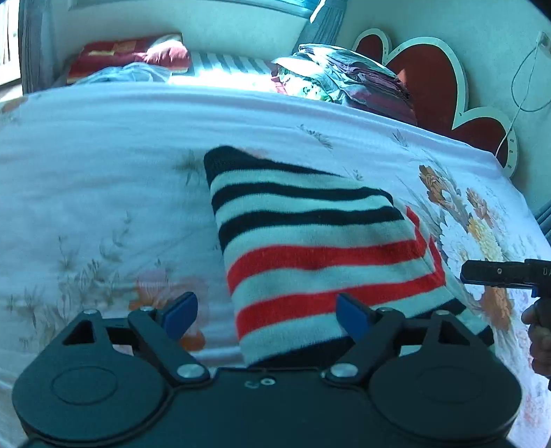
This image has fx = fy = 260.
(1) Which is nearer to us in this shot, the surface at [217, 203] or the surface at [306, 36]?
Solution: The surface at [217, 203].
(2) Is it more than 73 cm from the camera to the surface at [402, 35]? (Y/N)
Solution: Y.
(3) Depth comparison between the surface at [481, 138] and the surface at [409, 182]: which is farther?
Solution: The surface at [481, 138].
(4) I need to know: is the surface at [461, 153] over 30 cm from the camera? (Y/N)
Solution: Y.
